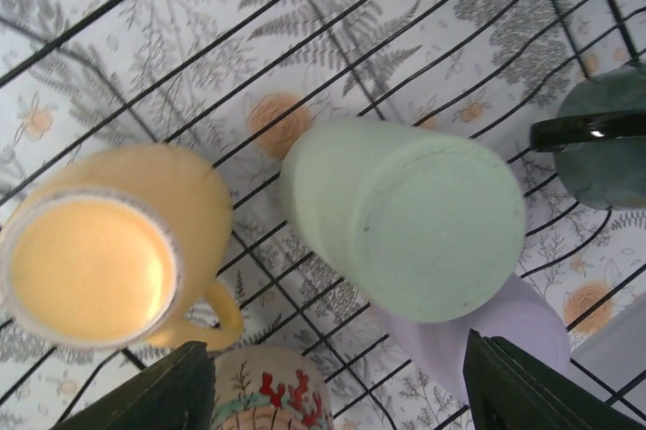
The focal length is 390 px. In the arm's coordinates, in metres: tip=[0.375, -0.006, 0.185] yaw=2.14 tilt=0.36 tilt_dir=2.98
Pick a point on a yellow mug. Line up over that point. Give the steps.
Yellow mug: at (112, 245)
Going straight down, the gripper lands at: (288, 227)
Gap right in the image ≈ -0.067 m
Gap up in the image ≈ 0.021 m, ignoring height (the point only appears below the landing spot because of the viewpoint)
Image right, in the arm's axes = (cos(yaw), sin(yaw)) = (cos(2.14), sin(2.14)) = (-0.539, 0.842)
Image up, in the arm's axes = (-sin(yaw), cos(yaw)) = (-0.842, -0.539)
Move = gap right × image right + gap up × image up = -0.067 × (-0.539, 0.842) + 0.021 × (-0.842, -0.539) = (0.018, -0.068) m
Target = tip + move = (0.375, -0.006) + (0.018, -0.068) = (0.393, -0.074) m
Distance to move = √(0.018² + (-0.068)²) = 0.070 m
Lined up already (within 0.02 m)? 0.070 ≥ 0.02, so no
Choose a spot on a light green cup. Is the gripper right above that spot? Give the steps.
Light green cup: at (401, 195)
Going straight down, the gripper lands at: (288, 227)
Gap right in the image ≈ 0.022 m
Gap up in the image ≈ 0.037 m
Image right, in the arm's axes = (cos(yaw), sin(yaw)) = (cos(2.14), sin(2.14)) = (-0.539, 0.842)
Image up, in the arm's axes = (-sin(yaw), cos(yaw)) = (-0.842, -0.539)
Move = gap right × image right + gap up × image up = 0.022 × (-0.539, 0.842) + 0.037 × (-0.842, -0.539) = (-0.043, -0.001) m
Target = tip + move = (0.375, -0.006) + (-0.043, -0.001) = (0.332, -0.007) m
Distance to move = √((-0.043)² + (-0.001)²) = 0.043 m
Lined up (within 0.02 m)? 0.043 ≥ 0.02, so no
